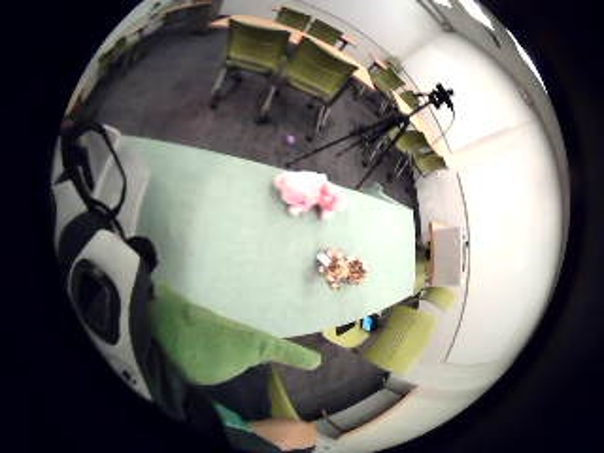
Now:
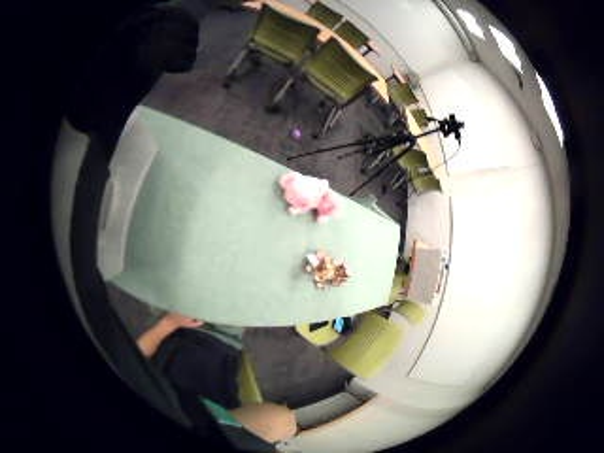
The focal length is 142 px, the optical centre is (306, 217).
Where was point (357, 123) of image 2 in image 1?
[349, 118]
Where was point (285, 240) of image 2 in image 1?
[291, 243]
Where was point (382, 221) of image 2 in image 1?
[391, 207]
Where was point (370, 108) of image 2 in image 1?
[359, 101]
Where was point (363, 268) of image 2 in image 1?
[379, 261]
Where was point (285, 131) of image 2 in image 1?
[279, 139]
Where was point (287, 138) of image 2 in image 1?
[282, 146]
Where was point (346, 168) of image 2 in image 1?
[347, 165]
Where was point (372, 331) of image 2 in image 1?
[402, 324]
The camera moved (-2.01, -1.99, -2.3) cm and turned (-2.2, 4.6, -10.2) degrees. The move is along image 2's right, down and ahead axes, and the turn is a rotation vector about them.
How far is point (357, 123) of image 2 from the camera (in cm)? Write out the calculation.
Same point in image 1: (349, 118)
Lens distortion: too large to triangulate
Estimated depth ≈ 175.9 cm
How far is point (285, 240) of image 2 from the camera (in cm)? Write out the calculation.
Same point in image 1: (291, 243)
Lens distortion: small
With the camera's turn undone = (291, 243) rotated by (2.2, -4.6, 10.2) degrees = (276, 234)
Parallax in x = 276 - 285 = -9 px, too small to triangulate
Estimated depth ≈ 38.5 cm
